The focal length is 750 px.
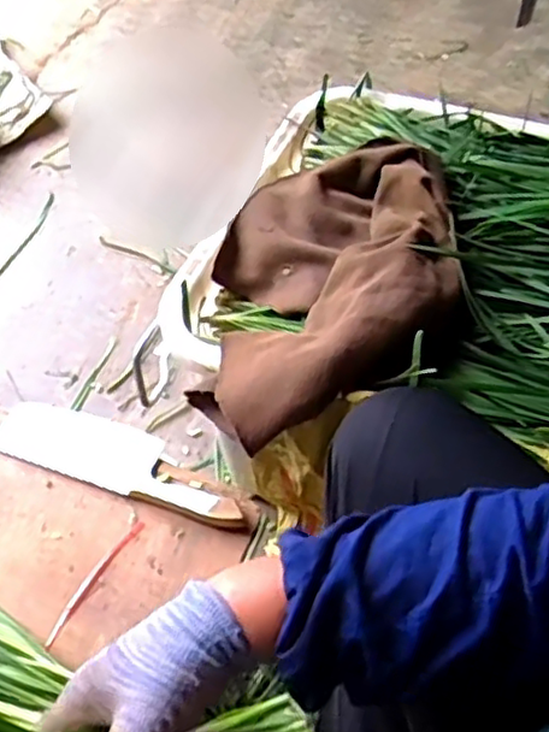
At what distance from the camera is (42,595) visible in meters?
0.69

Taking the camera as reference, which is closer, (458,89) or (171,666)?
(171,666)

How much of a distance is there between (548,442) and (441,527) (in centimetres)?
24.5

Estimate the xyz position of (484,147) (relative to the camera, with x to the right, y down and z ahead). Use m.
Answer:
(0.244, -0.254, 0.878)

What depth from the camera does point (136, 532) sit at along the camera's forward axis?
72.3 cm

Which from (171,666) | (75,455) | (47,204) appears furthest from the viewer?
(47,204)

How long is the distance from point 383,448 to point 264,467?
0.31 metres

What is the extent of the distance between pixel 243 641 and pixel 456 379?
0.37m

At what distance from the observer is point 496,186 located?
829 mm

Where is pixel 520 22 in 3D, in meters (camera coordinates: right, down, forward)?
(0.558, -0.779, 1.712)

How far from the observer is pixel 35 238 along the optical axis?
136.8 cm

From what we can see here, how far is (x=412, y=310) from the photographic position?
2.268ft

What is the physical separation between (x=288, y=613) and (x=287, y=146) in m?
0.63

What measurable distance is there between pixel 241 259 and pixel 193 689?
1.662 feet

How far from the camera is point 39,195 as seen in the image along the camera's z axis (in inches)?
56.52

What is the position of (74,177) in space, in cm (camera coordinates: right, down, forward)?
(-40.6, -38.2, 151.1)

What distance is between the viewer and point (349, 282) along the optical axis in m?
0.73

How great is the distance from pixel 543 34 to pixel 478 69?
0.17 metres

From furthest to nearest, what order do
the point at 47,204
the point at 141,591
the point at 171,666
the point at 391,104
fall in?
1. the point at 47,204
2. the point at 391,104
3. the point at 141,591
4. the point at 171,666

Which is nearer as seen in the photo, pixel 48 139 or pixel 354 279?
pixel 354 279

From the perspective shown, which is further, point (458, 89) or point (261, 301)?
point (458, 89)

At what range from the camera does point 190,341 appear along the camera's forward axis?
723mm

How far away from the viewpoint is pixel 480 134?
90.0 centimetres
